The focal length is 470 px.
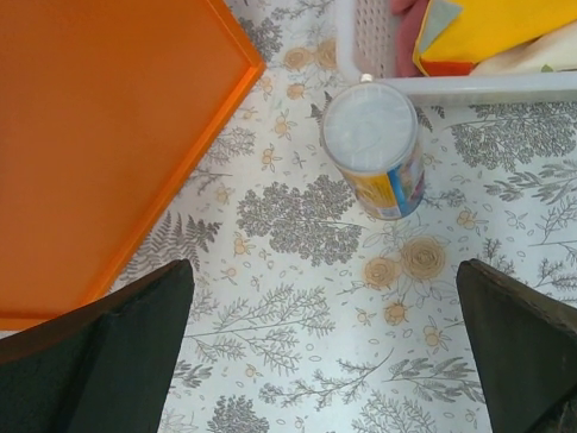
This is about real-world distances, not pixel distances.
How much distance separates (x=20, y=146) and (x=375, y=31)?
30.4cm

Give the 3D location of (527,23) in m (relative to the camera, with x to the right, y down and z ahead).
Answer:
(0.178, -0.144, 0.329)

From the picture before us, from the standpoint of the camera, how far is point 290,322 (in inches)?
17.19

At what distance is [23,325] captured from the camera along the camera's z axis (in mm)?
437

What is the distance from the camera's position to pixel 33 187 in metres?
0.374

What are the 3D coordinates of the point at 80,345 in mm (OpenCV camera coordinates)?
(-37, 23, 86)

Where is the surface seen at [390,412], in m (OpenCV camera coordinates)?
(0.087, 0.166, 0.391)

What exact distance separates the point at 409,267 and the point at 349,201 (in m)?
0.085

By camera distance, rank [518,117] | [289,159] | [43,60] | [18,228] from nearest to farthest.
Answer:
1. [43,60]
2. [18,228]
3. [518,117]
4. [289,159]

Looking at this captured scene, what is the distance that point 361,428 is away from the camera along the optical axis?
0.395 m

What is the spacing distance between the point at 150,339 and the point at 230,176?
1.267 feet

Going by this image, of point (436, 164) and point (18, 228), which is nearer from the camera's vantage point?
point (18, 228)

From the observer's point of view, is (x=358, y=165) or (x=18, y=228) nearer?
(x=358, y=165)

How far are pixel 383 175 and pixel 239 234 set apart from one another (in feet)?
0.674

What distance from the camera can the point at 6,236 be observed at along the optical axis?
1.245ft

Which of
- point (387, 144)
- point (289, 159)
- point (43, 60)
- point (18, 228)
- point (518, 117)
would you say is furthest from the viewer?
point (289, 159)

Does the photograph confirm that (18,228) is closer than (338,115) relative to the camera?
No

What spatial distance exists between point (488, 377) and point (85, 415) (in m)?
0.095

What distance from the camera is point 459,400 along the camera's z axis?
376mm

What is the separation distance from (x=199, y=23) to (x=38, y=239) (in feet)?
0.755

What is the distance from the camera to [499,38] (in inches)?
13.33

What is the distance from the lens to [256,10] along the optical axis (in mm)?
536

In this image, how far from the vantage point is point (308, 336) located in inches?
16.87
